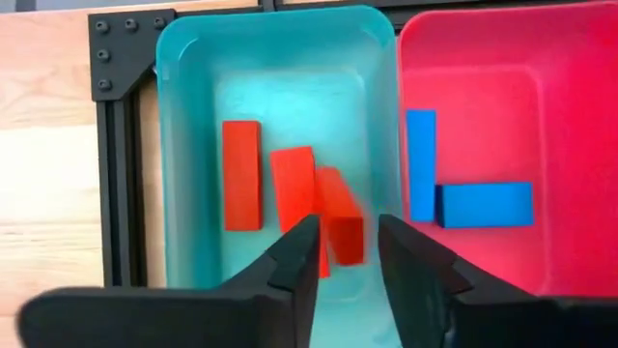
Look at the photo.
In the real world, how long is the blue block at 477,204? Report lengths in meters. 0.063 m
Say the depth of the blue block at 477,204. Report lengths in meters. 0.209 m
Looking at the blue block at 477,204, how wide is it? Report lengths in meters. 0.029 m
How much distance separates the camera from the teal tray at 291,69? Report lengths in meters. 0.226 m
